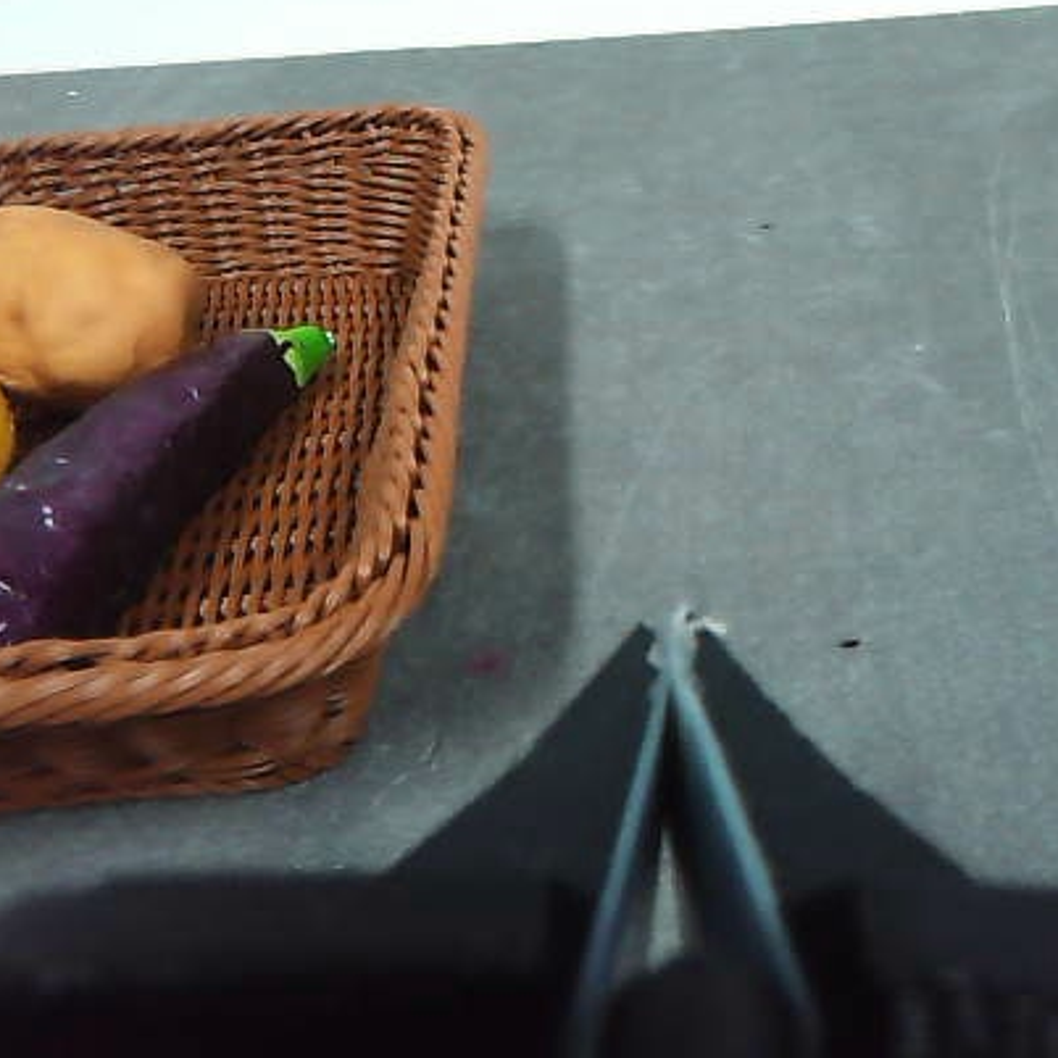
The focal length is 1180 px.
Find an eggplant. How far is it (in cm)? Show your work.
Pixel: (64, 543)
Edges: (42, 443), (170, 544)
Span in the image = √((170 − 42)² + (544 − 443)²) = 163 px
Real span ≈ 3.8 cm
Depth = focal length × real span / span in the image = 1180 × 3.8 / 163 = 27.5 cm
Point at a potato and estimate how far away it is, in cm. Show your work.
Pixel: (69, 306)
Edges: (31, 397), (90, 220)
Span in the image = √((90 − 31)² + (397 − 220)²) = 187 px
Real span ≈ 5.4 cm
Depth = focal length × real span / span in the image = 1180 × 5.4 / 187 = 34.1 cm
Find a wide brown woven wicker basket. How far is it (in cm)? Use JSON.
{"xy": [332, 217], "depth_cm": 45.0}
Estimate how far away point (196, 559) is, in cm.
31.7
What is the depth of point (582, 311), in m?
0.444
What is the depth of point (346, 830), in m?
0.255
